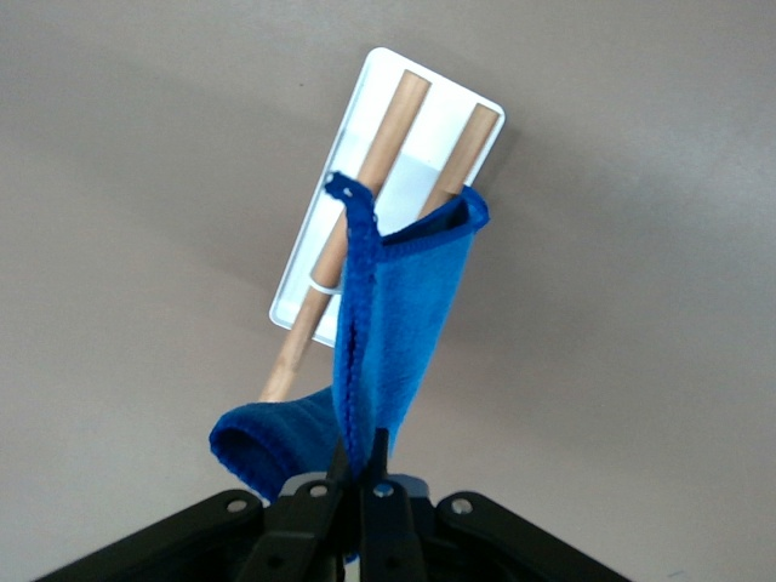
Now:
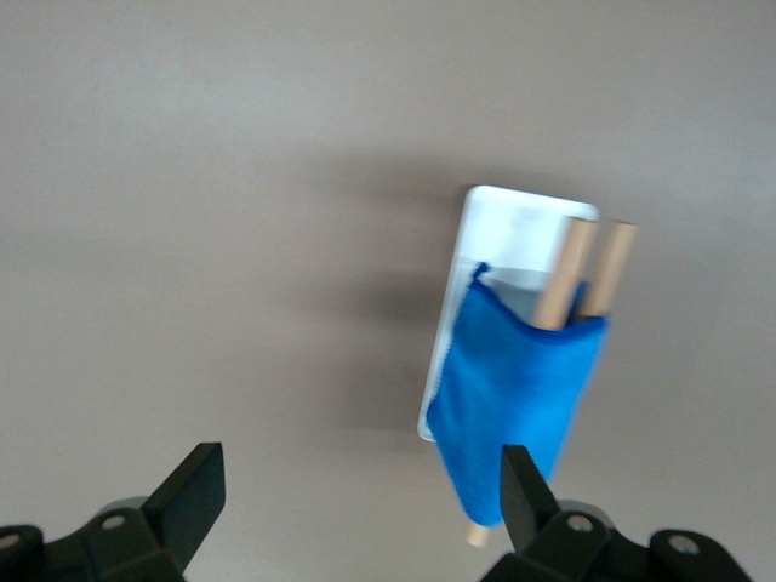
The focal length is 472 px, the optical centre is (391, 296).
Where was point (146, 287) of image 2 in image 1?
out of view
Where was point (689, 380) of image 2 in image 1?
[570, 339]
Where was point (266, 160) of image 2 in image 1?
out of view
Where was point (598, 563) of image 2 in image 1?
on the gripper
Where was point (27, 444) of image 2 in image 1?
out of view
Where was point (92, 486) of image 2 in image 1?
out of view
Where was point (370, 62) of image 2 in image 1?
out of view
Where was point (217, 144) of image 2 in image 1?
out of view
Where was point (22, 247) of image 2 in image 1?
out of view
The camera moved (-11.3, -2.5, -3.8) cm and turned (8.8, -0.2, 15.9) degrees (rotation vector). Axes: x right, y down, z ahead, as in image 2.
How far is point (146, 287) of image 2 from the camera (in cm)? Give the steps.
In image 1: out of view, so can't triangulate
Depth by eye ≈ 39.9 cm
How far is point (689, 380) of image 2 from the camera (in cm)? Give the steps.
In image 1: (570, 339)
Lens distortion: small
With the camera's turn undone = (570, 339) rotated by (-8.8, 0.2, -15.9) degrees = (590, 360)
Parallax in x = 590 - 689 = -99 px
Pixels from centre = 590 - 391 = 199 px
Depth = (focal length × move right - pixels from centre × move ahead) / parallax = (472 × (-11.3) - 199 × (-3.8)) / (-99) = (-5333.6 - (-756.2)) / (-99) = -4577.4 / (-99) = 46.2 cm
